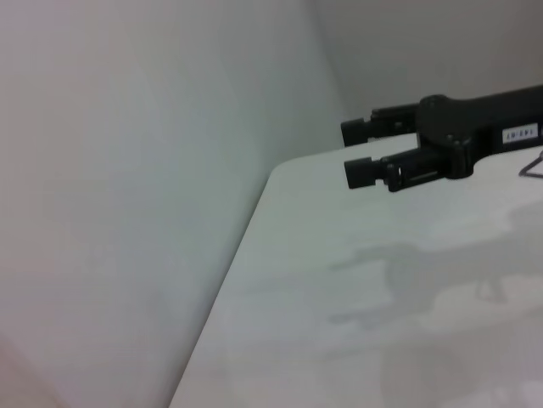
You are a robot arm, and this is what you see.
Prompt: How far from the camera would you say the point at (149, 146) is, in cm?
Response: about 41.2 cm

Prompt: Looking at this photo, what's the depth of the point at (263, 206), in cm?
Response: about 55.8 cm

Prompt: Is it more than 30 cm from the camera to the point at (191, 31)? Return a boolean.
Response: true

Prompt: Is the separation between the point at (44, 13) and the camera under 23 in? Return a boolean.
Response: true

